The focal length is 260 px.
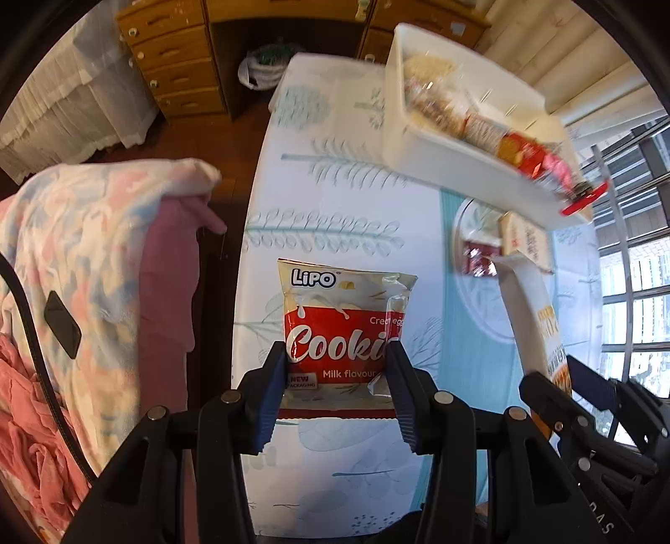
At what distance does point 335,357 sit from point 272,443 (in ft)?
0.58

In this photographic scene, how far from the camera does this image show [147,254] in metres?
0.34

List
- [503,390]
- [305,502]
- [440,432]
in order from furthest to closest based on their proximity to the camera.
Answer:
1. [503,390]
2. [305,502]
3. [440,432]

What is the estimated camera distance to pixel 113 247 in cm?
28.5

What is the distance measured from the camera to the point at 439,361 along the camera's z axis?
0.24 metres

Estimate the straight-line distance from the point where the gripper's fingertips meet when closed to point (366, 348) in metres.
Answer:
0.03

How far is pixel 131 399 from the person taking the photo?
300 mm

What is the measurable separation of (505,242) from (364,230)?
0.17m

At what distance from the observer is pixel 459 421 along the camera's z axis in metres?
0.06

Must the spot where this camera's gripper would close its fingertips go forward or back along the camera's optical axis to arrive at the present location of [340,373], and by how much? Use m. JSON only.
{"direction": "back", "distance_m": 0.028}

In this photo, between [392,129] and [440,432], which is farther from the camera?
[392,129]

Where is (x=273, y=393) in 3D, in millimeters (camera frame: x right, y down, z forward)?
(-21, 38, 81)

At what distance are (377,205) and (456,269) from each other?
0.11m

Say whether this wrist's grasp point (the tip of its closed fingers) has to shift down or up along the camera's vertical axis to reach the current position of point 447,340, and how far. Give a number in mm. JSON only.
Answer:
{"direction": "down", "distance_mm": 24}

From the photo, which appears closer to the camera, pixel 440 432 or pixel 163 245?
pixel 440 432

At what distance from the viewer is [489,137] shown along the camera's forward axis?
8.69 inches

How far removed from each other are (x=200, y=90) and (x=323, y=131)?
905 mm

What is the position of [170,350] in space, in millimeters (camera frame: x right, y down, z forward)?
(-329, 135, 433)

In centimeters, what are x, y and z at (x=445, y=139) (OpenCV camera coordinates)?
(9.5, -12.2, 17.9)

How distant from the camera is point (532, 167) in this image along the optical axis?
0.17m

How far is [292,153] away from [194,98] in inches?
37.92

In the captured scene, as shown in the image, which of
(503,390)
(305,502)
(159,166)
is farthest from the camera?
(159,166)

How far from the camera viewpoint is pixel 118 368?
0.29m

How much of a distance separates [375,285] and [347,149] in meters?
0.21

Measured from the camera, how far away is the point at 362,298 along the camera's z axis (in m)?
0.11

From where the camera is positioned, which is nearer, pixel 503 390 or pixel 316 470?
pixel 316 470

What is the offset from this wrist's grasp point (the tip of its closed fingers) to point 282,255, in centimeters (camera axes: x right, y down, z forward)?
(-4.7, -6.1, 10.7)
